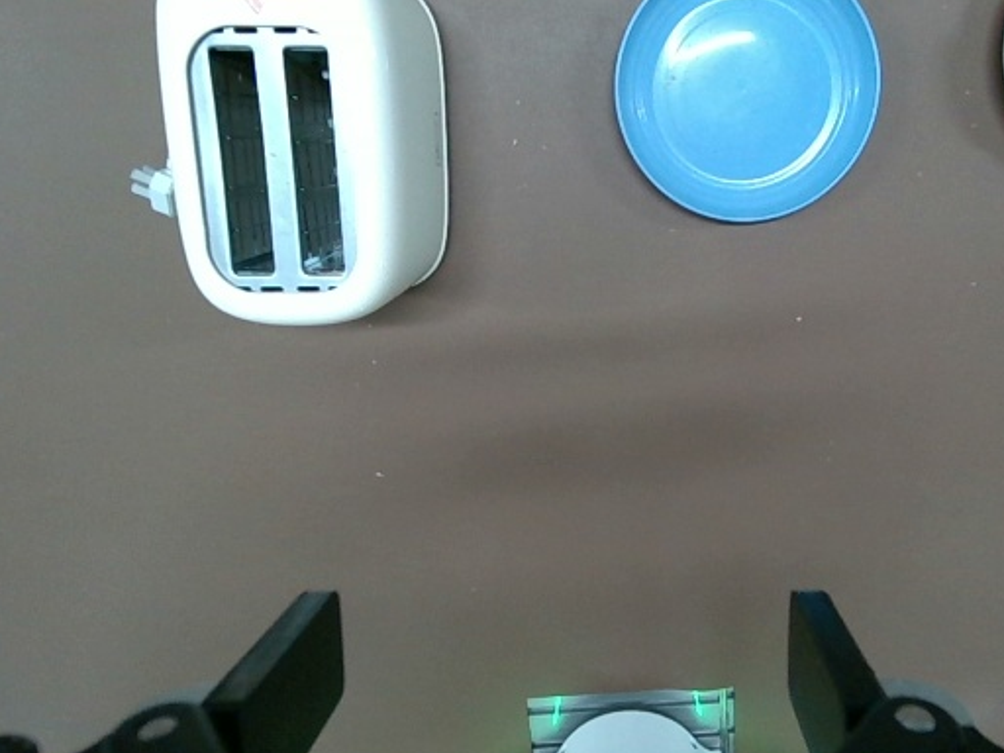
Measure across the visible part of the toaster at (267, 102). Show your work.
True size ≈ 18.3 cm
Edges: (163, 102), (444, 102)
Apparent size = 444 - 163 = 281 px
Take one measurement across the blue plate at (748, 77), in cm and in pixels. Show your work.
True size ≈ 19.7 cm
Edges: (616, 83), (879, 83)
Apparent size = 879 - 616 = 263 px
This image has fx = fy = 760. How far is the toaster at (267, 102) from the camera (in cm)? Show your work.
Depth = focal length × true size / apparent size = 760 × 18.3 / 281 = 49.5 cm
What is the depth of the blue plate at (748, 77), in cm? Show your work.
Depth = focal length × true size / apparent size = 760 × 19.7 / 263 = 56.9 cm
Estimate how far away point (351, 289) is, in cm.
45.2
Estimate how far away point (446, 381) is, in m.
0.639
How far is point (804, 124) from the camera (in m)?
0.586
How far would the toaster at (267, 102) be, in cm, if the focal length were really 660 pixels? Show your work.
Depth = focal length × true size / apparent size = 660 × 18.3 / 281 = 43.0 cm
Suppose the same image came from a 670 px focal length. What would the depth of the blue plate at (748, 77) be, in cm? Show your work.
Depth = focal length × true size / apparent size = 670 × 19.7 / 263 = 50.2 cm
